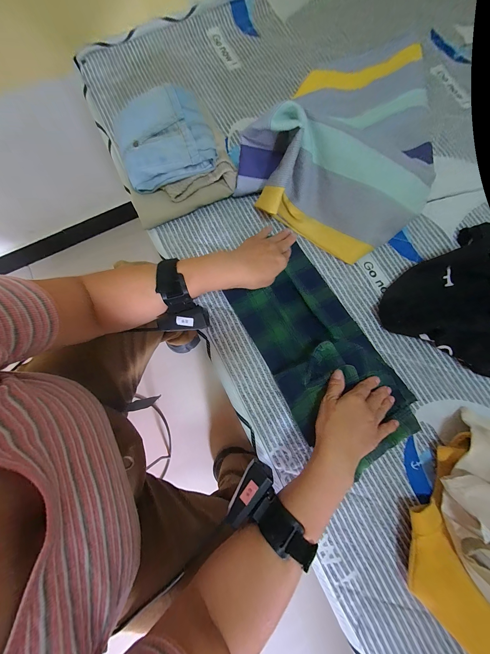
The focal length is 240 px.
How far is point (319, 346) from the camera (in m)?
0.342
